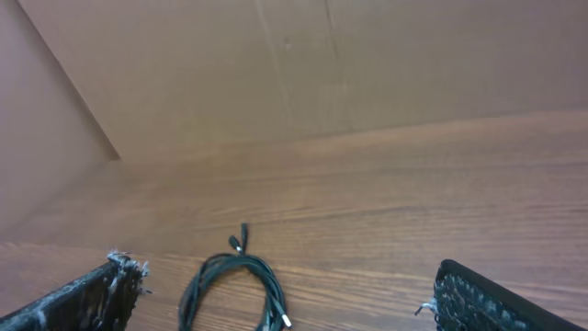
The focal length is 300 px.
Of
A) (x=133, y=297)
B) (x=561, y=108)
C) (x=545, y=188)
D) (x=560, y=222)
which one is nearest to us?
(x=133, y=297)

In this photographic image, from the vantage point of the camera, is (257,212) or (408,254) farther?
(257,212)

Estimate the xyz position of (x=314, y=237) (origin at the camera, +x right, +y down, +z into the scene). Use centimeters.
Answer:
(3.5, 10.9, 44.3)

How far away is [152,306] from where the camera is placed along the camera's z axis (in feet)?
1.389

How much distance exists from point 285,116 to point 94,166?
733 mm

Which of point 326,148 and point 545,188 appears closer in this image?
point 545,188

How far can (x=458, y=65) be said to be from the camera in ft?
1.793

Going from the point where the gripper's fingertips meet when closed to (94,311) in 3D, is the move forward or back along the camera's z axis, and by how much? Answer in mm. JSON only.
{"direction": "back", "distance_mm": 23}

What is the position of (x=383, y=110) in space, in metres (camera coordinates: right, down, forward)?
(0.198, -0.115, 0.639)

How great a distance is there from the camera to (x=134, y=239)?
22.93 inches

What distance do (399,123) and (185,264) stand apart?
0.502 m

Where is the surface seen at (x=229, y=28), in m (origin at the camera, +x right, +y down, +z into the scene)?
(-0.136, -0.298, 0.650)

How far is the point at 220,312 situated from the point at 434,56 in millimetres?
556

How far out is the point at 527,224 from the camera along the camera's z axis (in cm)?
35.2

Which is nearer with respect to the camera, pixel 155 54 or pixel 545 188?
pixel 545 188

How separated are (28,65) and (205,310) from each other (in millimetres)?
931

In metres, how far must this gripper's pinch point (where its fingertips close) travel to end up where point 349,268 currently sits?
0.309

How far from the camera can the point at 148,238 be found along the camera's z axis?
0.571m

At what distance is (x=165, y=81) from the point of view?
2.593ft

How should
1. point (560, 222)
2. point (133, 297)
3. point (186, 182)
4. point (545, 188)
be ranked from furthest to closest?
1. point (186, 182)
2. point (545, 188)
3. point (560, 222)
4. point (133, 297)

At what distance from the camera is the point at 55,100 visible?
91.6cm

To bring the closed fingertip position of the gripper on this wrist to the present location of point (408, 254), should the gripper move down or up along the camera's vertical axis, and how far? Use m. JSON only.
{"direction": "down", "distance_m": 0.077}

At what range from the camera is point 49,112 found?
899mm

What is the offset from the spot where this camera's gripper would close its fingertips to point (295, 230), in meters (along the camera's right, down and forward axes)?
(0.007, 0.069, 0.374)

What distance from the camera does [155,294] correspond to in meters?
0.440

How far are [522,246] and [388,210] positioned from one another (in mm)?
163

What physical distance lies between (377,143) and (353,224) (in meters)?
0.234
